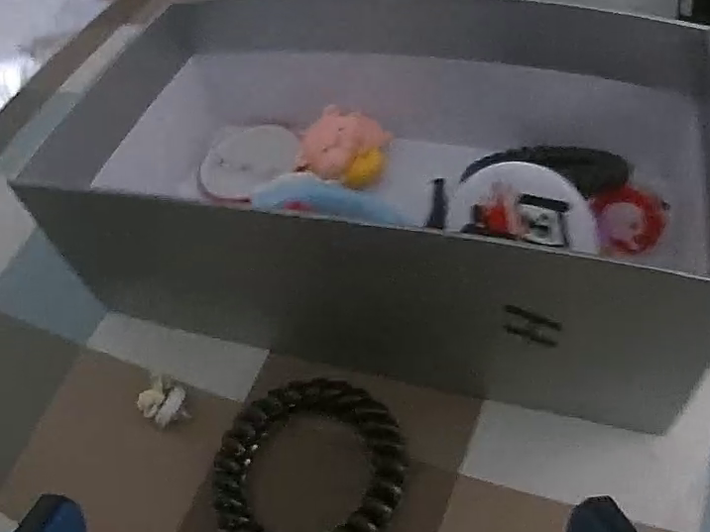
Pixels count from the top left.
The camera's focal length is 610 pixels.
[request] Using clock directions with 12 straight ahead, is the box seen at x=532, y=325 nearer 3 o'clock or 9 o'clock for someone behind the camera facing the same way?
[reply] 3 o'clock
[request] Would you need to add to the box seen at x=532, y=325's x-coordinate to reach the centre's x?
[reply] no
